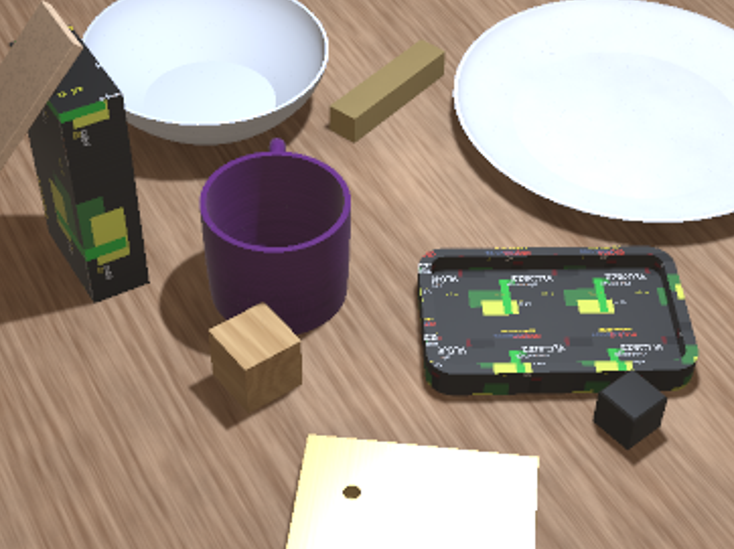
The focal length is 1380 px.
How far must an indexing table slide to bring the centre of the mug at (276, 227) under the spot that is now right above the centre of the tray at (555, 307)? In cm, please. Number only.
16.7

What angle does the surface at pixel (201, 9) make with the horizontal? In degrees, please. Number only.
55

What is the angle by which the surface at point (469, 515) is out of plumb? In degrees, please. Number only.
90

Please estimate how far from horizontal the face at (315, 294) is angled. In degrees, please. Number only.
88

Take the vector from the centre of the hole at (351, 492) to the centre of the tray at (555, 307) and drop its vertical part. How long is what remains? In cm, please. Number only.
18.1

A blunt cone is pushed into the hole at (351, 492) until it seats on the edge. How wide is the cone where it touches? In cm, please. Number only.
0.9

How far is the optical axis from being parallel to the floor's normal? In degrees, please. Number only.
45

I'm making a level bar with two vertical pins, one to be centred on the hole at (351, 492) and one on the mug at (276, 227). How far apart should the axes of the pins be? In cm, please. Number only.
17.4

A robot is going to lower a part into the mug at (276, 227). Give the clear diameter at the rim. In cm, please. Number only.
7.9

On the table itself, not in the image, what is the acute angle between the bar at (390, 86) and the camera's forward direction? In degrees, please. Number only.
38

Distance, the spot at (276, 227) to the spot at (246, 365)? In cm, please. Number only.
13.7

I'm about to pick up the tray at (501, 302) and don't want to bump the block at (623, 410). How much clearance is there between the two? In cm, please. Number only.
0.5

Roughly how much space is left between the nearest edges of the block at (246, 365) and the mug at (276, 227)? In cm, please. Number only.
0.6

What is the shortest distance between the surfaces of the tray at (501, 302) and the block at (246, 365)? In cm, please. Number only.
7.1

